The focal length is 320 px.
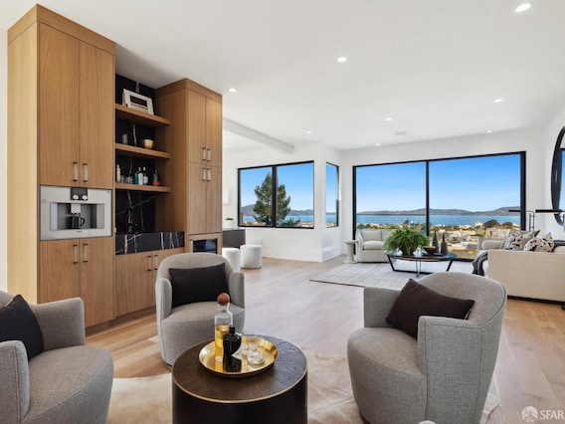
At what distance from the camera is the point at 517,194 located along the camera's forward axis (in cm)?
716

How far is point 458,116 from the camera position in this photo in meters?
5.82

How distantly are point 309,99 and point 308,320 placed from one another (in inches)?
127

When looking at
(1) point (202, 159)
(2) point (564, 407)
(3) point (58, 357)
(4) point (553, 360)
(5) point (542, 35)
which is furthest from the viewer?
(1) point (202, 159)

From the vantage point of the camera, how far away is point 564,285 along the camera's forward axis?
4162mm

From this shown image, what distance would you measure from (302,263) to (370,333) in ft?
18.2

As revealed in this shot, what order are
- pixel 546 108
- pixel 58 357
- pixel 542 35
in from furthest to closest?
pixel 546 108
pixel 542 35
pixel 58 357

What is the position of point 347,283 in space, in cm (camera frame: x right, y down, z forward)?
(107, 117, 527)

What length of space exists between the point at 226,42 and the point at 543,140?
22.8 feet

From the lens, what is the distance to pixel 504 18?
2.87 meters

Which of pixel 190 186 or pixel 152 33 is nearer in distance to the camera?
pixel 152 33

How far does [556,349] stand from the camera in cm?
282

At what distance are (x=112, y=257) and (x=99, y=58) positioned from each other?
2.01 meters

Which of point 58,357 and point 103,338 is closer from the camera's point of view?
point 58,357

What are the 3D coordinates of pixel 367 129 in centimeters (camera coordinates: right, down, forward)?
(177, -171, 670)

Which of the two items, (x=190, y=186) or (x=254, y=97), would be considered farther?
(x=254, y=97)

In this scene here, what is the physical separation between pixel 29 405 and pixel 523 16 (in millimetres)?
4307

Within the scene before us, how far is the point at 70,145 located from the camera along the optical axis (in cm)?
286

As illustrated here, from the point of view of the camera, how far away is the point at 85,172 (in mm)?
2969

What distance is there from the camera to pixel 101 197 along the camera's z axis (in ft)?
10.3

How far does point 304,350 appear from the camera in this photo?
2714 millimetres

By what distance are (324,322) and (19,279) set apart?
2963 millimetres

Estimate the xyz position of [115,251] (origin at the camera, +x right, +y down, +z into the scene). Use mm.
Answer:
(-1751, 413, 3258)
